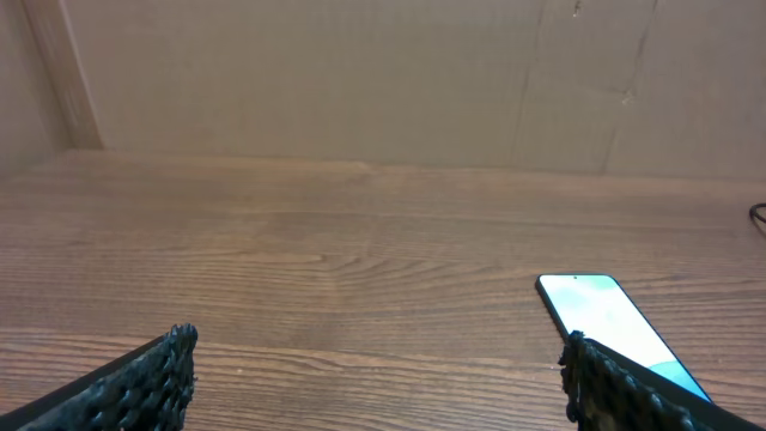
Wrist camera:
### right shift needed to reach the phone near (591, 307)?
Yep

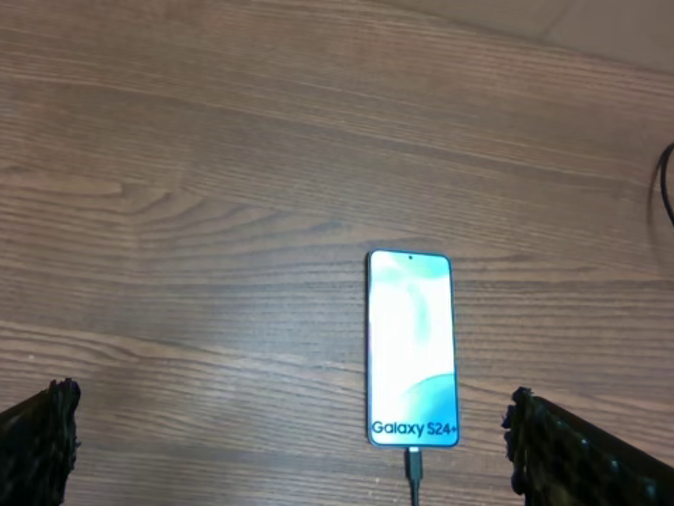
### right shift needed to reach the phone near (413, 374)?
Yep

